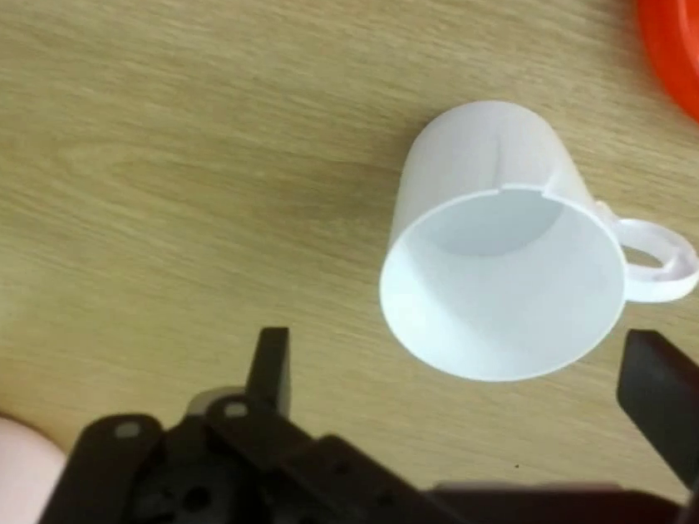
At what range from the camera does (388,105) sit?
9.58 inches

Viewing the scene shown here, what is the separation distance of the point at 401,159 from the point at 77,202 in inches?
6.08

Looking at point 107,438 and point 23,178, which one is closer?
point 107,438

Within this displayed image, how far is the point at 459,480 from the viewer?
37.1cm

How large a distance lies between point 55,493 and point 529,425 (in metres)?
0.288

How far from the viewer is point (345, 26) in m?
0.228

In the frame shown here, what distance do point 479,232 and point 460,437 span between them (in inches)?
5.87

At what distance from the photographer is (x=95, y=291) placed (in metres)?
0.319

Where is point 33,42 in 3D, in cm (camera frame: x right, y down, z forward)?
(-12.7, -8.8, 24.7)

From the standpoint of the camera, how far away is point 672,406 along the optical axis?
136 millimetres

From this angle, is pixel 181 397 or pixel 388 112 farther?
pixel 181 397

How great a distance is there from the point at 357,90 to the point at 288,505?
0.183 meters

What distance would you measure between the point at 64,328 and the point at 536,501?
1.014 ft

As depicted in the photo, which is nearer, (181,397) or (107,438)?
(107,438)

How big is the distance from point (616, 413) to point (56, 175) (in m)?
0.303

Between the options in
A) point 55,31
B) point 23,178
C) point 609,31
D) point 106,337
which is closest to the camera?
point 609,31

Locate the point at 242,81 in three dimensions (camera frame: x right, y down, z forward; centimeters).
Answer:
(-4.3, -7.2, 24.5)

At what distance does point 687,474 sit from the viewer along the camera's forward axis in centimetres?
13.1

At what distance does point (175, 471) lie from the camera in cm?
10.9

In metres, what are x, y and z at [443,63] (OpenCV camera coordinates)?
(0.035, -0.075, 0.231)

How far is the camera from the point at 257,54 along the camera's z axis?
0.238 meters

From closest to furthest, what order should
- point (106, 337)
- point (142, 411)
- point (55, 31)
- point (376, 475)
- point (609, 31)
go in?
point (376, 475) → point (609, 31) → point (55, 31) → point (106, 337) → point (142, 411)

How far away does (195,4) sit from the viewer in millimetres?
230
